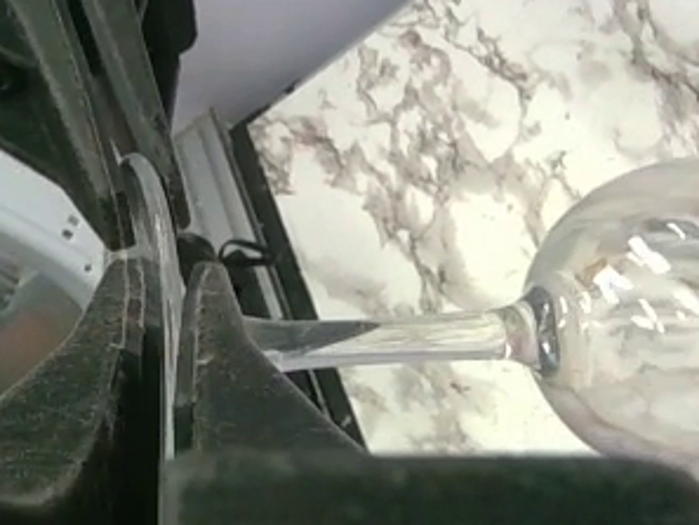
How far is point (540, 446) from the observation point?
1.964ft

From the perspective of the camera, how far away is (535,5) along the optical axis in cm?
77.2

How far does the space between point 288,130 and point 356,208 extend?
0.14 m

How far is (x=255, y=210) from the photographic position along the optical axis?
836 mm

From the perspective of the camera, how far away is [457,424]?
63.2cm

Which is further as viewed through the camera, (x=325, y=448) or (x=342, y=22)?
(x=342, y=22)

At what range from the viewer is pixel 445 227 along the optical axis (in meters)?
0.71

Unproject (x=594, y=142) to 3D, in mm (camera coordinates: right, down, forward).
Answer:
(171, -86, 679)

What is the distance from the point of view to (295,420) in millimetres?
84

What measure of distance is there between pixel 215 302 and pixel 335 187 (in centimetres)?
68.1

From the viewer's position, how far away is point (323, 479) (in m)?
0.03

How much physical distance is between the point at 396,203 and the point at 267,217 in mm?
131

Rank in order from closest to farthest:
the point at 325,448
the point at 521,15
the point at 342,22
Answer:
1. the point at 325,448
2. the point at 521,15
3. the point at 342,22

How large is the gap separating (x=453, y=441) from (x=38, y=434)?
1.861 ft

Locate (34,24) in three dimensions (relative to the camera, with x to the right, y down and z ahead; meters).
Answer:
(-0.055, -0.041, 0.152)

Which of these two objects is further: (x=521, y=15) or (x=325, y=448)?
(x=521, y=15)

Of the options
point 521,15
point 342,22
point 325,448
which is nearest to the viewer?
point 325,448

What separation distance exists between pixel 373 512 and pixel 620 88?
0.70 metres

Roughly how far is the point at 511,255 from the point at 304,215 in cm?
20.1

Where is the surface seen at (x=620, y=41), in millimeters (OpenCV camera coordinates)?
(200, -166, 709)

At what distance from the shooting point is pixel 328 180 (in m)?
0.80

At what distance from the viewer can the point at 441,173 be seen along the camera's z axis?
2.427 ft
